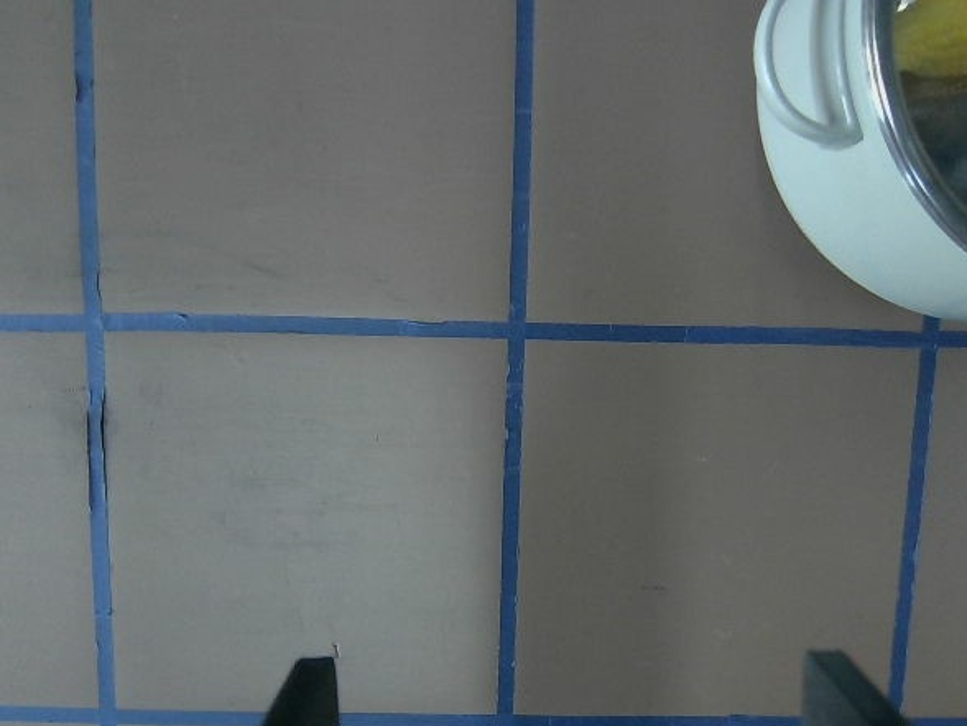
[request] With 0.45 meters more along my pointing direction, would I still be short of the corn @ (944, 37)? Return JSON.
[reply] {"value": false}
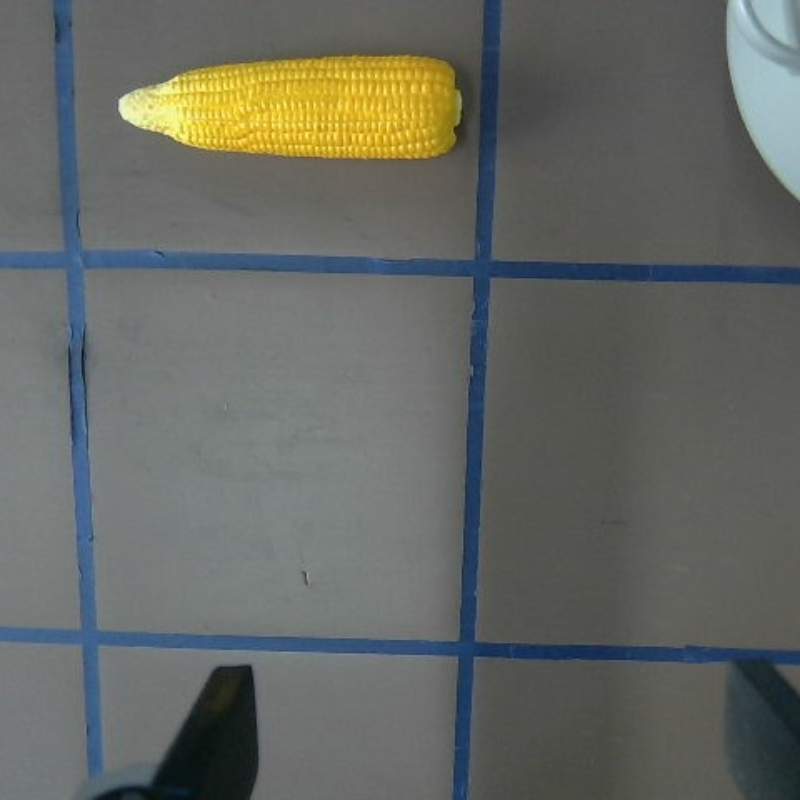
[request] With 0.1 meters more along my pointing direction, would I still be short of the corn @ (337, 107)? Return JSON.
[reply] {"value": true}
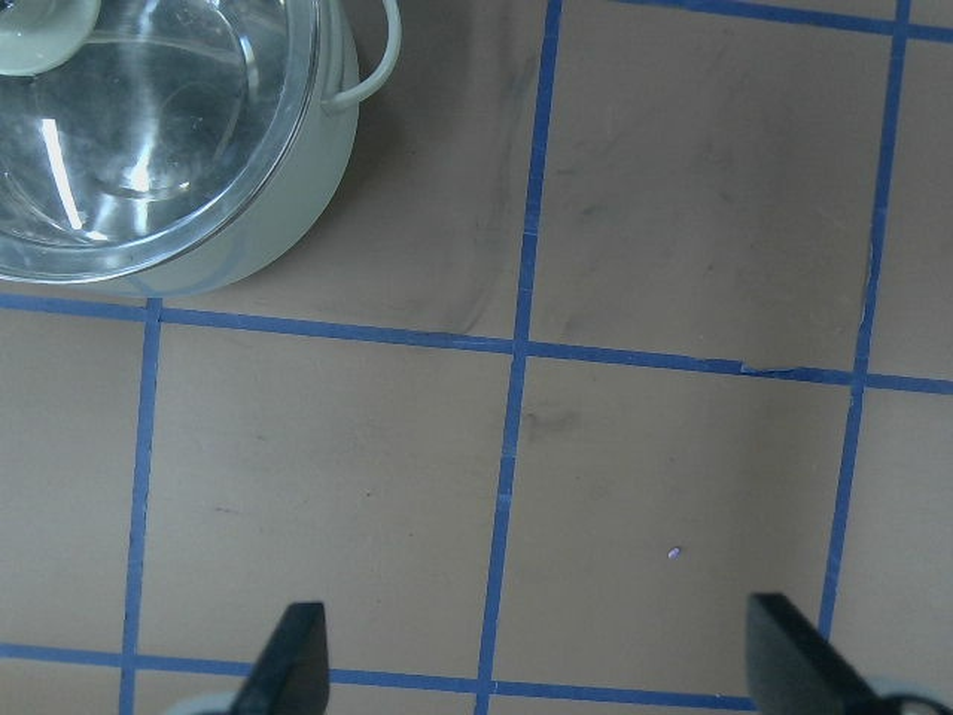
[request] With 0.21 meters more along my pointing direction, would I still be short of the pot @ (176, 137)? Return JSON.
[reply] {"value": true}
